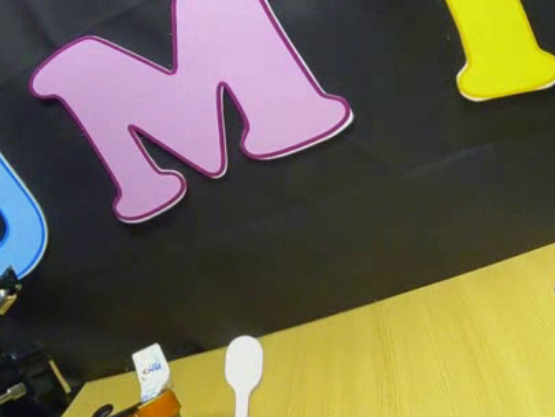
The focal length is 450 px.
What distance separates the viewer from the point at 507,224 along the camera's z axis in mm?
641

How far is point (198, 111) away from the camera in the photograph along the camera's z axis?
57.4 centimetres

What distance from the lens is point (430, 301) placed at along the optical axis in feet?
2.146

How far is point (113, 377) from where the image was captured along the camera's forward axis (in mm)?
805

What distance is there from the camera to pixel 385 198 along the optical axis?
2.058 feet

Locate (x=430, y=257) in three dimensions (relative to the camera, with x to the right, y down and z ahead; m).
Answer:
(0.245, 0.078, 0.667)

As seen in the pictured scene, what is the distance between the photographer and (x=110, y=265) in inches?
26.30

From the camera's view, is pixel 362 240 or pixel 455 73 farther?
pixel 362 240

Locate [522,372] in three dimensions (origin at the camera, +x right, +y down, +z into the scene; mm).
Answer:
(295, 195, 424)

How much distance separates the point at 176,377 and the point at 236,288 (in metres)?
0.233

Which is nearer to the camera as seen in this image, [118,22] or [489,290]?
[118,22]

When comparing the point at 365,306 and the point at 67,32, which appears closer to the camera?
the point at 67,32

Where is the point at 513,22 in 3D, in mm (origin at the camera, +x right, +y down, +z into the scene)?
(339, -320, 513)

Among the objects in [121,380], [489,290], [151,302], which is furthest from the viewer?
[121,380]

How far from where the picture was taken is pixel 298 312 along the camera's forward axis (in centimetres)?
71.4

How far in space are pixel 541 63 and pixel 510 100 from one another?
0.093 m

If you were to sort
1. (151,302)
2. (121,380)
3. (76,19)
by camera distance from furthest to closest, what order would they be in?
(121,380), (151,302), (76,19)

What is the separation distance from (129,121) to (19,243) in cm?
30.4

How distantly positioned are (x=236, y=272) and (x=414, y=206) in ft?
0.974

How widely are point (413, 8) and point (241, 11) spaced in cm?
22.2

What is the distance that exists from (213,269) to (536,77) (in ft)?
1.993

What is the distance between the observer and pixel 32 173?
597 mm

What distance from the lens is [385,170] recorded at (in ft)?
2.002
